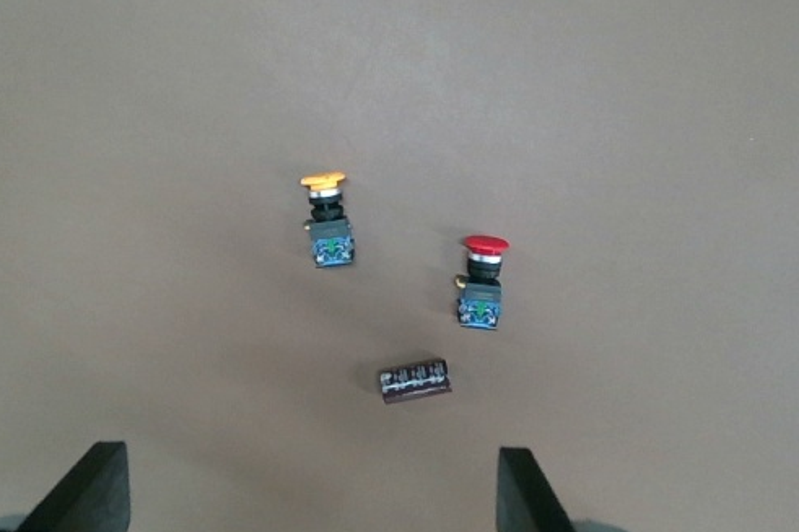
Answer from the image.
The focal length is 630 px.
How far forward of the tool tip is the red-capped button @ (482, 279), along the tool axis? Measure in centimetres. 38.8 centimetres
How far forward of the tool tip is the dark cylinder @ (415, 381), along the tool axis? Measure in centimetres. 38.7 centimetres
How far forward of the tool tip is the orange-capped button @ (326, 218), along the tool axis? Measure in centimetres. 39.3 centimetres
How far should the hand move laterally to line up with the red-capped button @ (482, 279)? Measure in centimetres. right by 12.2 centimetres
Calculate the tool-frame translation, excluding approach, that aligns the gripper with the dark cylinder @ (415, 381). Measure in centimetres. right by 6.4 centimetres / down by 11.8 centimetres
